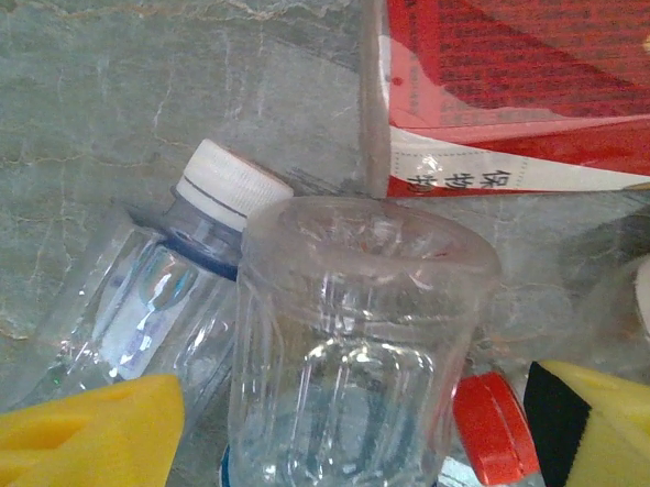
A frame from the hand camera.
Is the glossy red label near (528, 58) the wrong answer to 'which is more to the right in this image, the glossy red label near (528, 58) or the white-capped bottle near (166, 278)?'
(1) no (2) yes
1
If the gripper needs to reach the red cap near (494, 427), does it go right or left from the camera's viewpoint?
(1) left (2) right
2
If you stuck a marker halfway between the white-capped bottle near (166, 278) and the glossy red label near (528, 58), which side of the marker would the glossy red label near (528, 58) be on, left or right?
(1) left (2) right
2
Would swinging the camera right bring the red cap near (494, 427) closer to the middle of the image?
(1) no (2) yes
2
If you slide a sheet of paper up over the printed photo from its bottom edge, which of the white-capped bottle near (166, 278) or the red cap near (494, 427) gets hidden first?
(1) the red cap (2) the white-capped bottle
1
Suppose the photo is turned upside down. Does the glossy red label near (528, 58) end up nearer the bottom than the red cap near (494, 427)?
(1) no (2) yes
2
